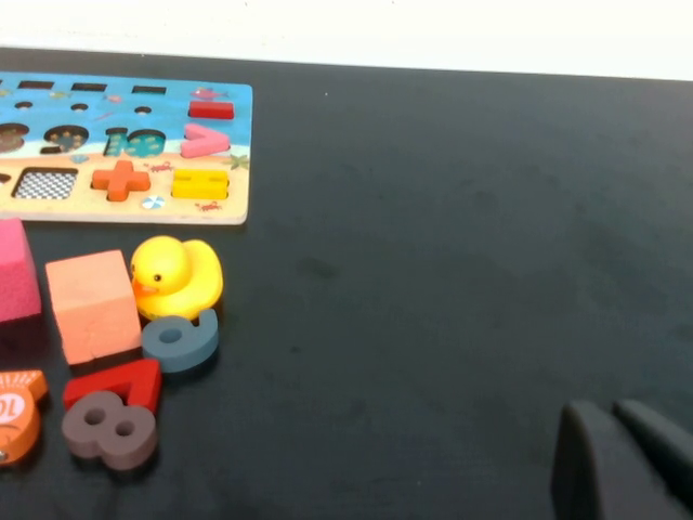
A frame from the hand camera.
The duck at pixel <175, 280> — depth?
Looks like 11.0 inches.
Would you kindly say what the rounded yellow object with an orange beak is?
A toy duck
Which one is closer to the lens, the surface at <56, 245> or the orange cube at pixel <91, 303>, in this image?
Should be the orange cube at pixel <91, 303>.
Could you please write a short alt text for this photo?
Colorful toys and a beach-themed puzzle board sit on the left of a dark tabletop.
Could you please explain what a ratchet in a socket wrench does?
It lets the handle swing back freely while turning the fastener in only one direction.
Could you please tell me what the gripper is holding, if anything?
Nothing
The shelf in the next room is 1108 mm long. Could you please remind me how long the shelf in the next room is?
The shelf in the next room is 1108 mm long.
camera to the grey number at pixel <180, 339> distance pls
Depth: 10.7 inches.
